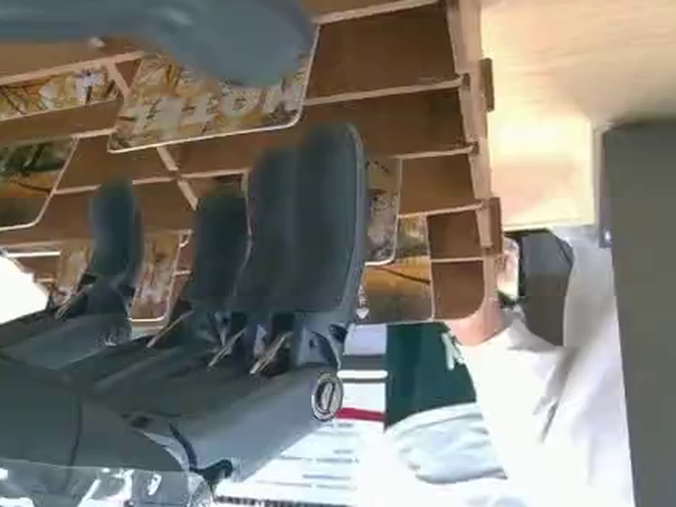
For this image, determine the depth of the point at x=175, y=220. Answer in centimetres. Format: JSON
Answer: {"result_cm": 25.0}
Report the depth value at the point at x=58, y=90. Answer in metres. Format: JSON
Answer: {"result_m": 0.222}
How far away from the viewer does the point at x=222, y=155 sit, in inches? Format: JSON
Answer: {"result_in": 8.9}
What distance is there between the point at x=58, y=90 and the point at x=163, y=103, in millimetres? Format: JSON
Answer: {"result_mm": 70}
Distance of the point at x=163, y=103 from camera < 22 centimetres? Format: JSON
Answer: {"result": true}
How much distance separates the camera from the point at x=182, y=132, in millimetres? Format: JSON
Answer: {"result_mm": 164}
